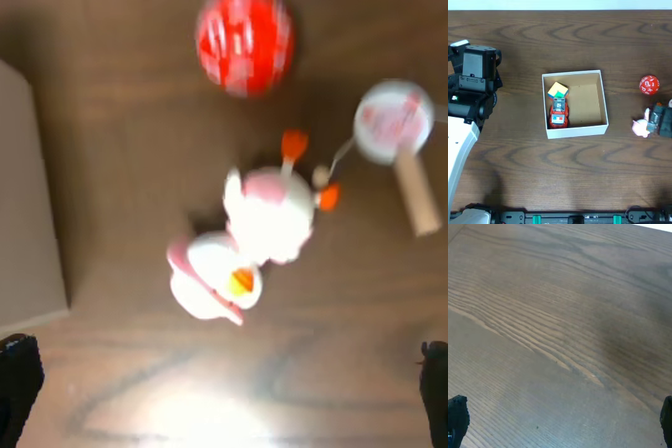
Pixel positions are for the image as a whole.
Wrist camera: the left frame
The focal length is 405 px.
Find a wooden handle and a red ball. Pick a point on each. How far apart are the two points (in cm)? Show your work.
Wooden handle: at (417, 193), depth ≈ 26.1 cm
Red ball: at (245, 45), depth ≈ 23.3 cm
Difference across the image ≈ 14.0 cm
Depth difference = 26.1 − 23.3 = 2.8 cm
Straight-line distance = √(difference across the image² + depth difference²) = √(14.0² + 2.8²) = 14.3 cm
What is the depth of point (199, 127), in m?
0.293
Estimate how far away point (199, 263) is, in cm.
23.4
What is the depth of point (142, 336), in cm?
28.6
